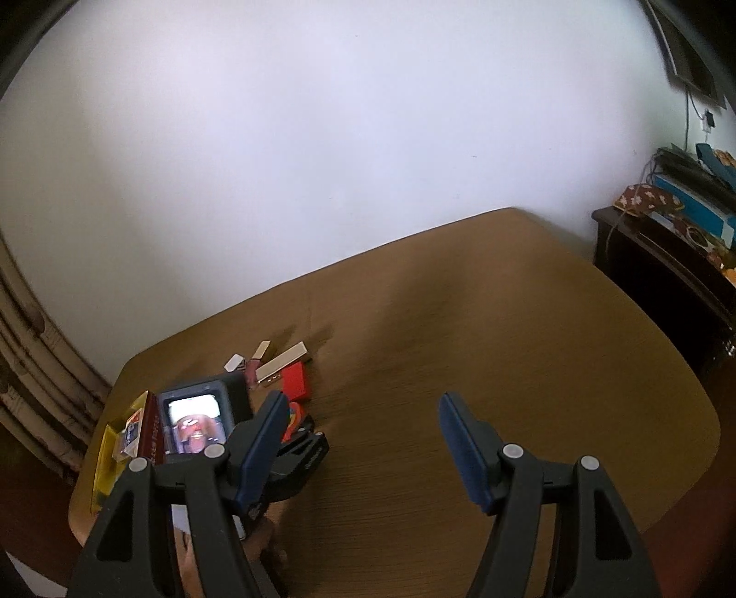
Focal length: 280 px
Query: Of pixel (442, 521) and pixel (422, 111), which sits deeper in the scene?
Result: pixel (422, 111)
Query: Where in the image do you see a white wall, and how far from the camera (in centimetres)?
Result: (322, 138), 43.9 cm
Query: How much distance separates the camera from pixel (332, 223) in centimetres?
Result: 54.0
